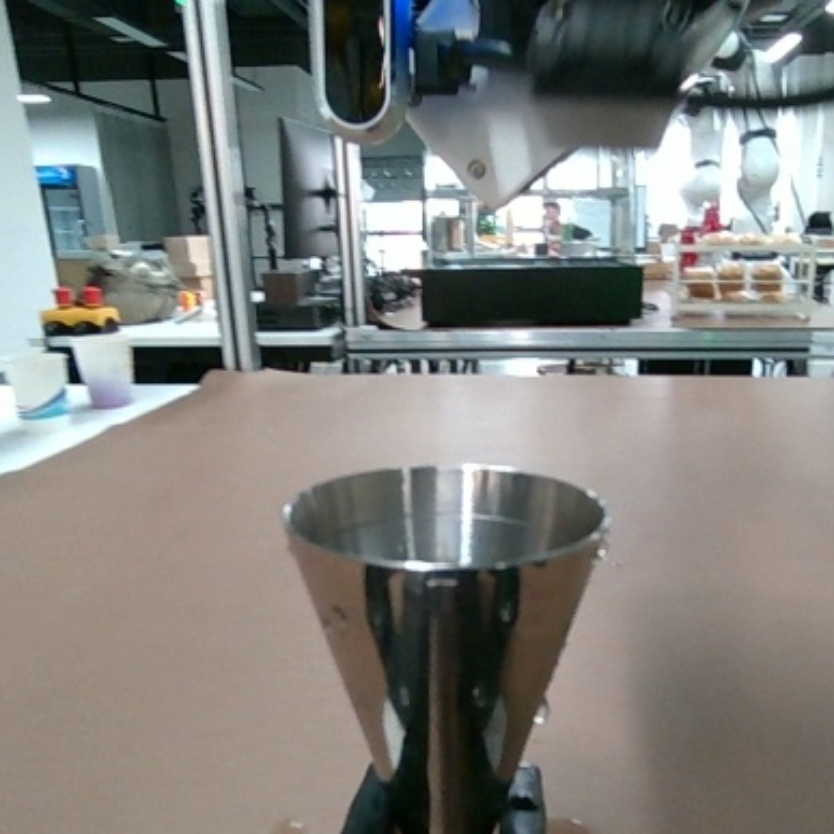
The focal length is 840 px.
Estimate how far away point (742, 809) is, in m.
0.311
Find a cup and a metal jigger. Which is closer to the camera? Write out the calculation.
Cup: pixel (102, 354), depth ≈ 108.8 cm
Metal jigger: pixel (447, 572), depth ≈ 9.6 cm
Comparison: 9.6 < 108.8
Closer to the camera: metal jigger
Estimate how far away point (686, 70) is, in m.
0.255
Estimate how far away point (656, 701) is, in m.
0.384
